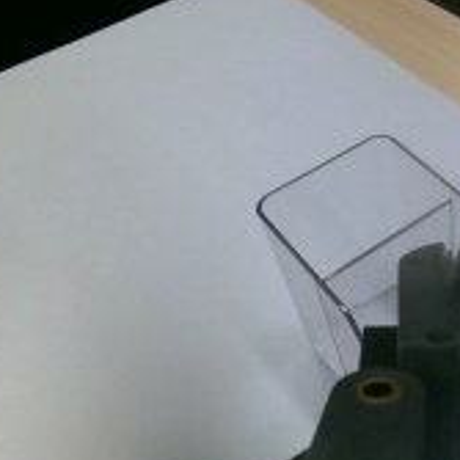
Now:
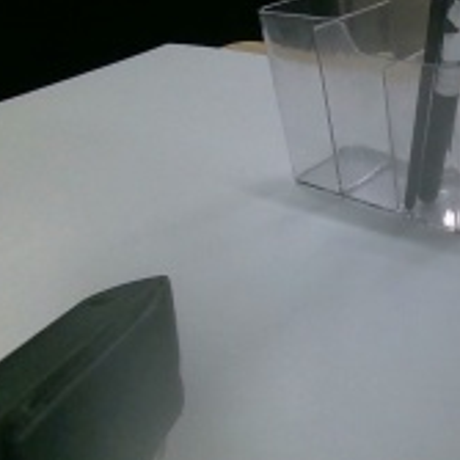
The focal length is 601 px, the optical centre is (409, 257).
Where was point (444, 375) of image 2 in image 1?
out of view
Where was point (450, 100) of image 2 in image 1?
out of view
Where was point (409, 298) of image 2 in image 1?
out of view
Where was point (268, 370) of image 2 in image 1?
out of view
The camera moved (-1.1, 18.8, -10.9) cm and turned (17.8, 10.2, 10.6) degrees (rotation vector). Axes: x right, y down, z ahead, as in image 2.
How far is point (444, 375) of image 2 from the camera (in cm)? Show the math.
In image 1: out of view, so can't triangulate
Depth by eye ≈ 22.3 cm
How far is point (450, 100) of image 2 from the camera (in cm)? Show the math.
In image 1: out of view, so can't triangulate
Depth by eye ≈ 26.1 cm
